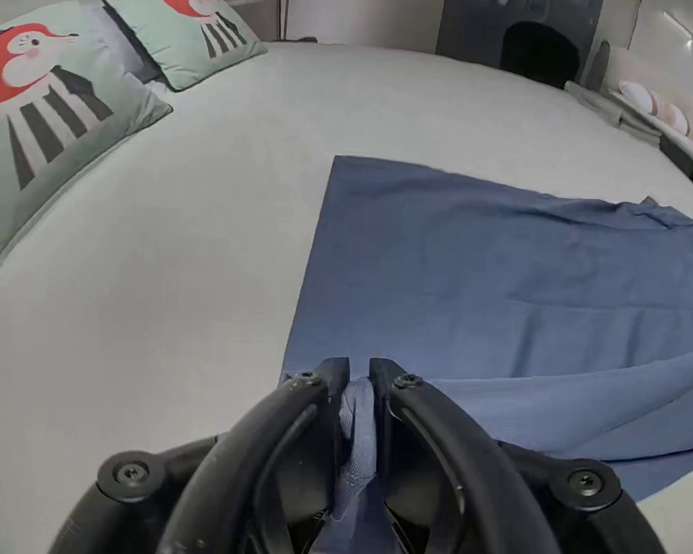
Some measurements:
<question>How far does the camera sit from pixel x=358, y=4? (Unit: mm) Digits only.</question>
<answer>1664</answer>
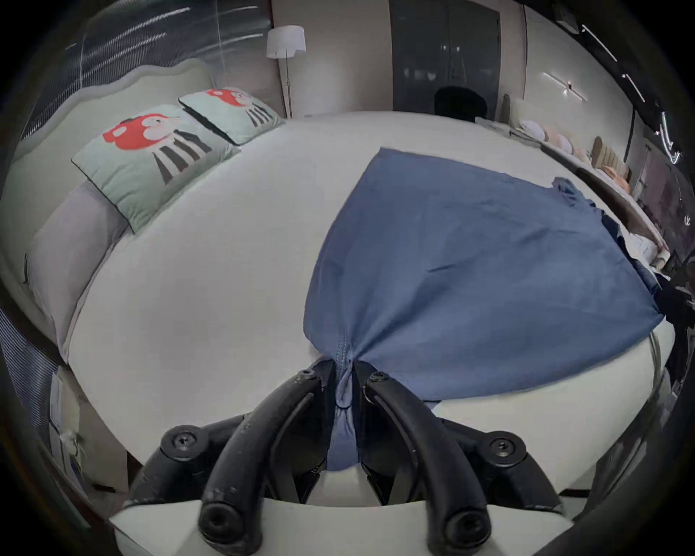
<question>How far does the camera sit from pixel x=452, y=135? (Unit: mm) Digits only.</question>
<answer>511</answer>
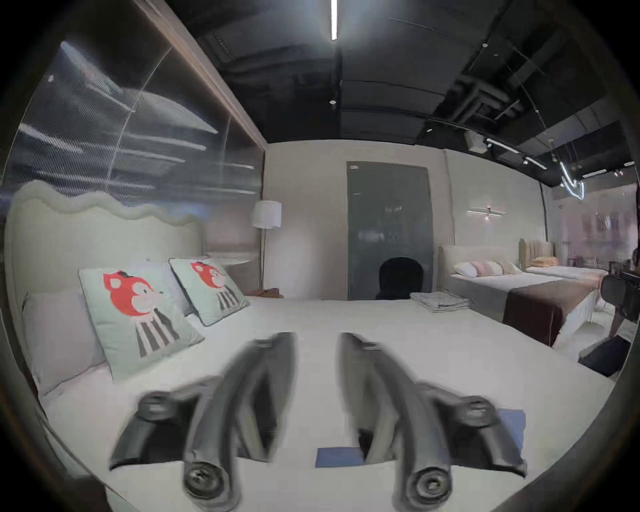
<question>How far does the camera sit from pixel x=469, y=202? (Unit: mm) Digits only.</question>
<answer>2692</answer>
